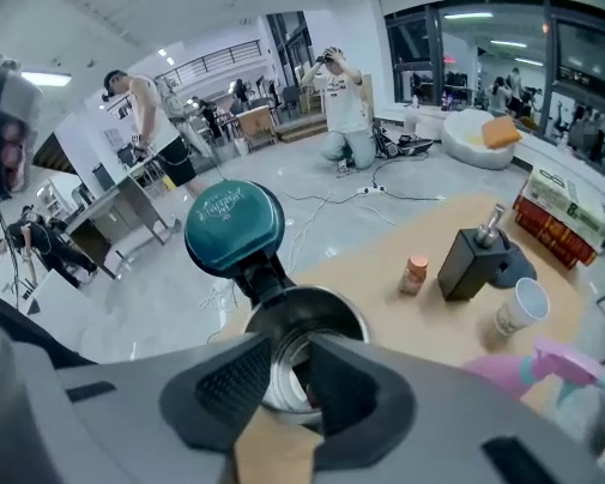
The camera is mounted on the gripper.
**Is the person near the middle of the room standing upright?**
No, they're kneeling on the floor.

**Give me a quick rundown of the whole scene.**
A gripper is over a light wood table with a metal container with a teal flip lid, a small orange-capped bottle, a dark pump bottle, a paper cup, a pink spray bottle and some boxes. Behind it is a bright room with a shiny floor, loose cables, desks and a white beanbag-like seat with an orange cushion. A few people are around, including one kneeling with hands raised to their head and others by the desks on the left.

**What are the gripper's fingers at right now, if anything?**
The near rim of the open metal container; can't tell if they're gripping it.

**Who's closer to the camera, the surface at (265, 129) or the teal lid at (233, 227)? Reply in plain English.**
When the surface at (265, 129) and the teal lid at (233, 227) are compared by distance to the camera, the closer is the teal lid at (233, 227).

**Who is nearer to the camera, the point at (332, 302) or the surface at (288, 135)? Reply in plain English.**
Comparing the point at (332, 302) and the surface at (288, 135), the smaller distance from the camera belongs to the point at (332, 302).

